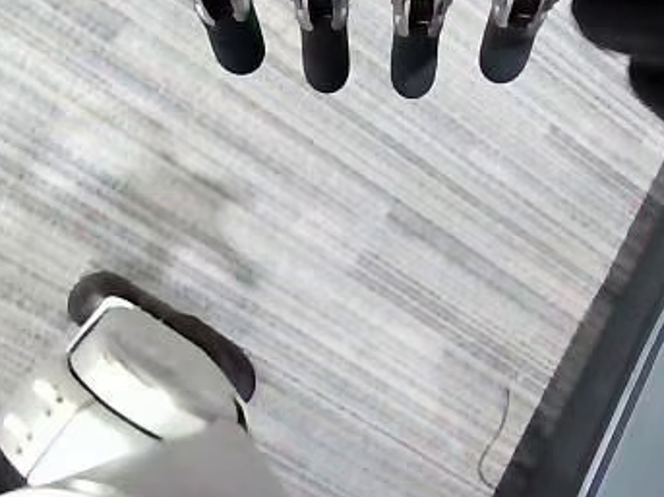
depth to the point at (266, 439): 23.2 inches
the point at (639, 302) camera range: 24.2 inches
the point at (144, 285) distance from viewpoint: 22.5 inches
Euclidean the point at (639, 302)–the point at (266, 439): 16.4 inches
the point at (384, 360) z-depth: 24.2 inches
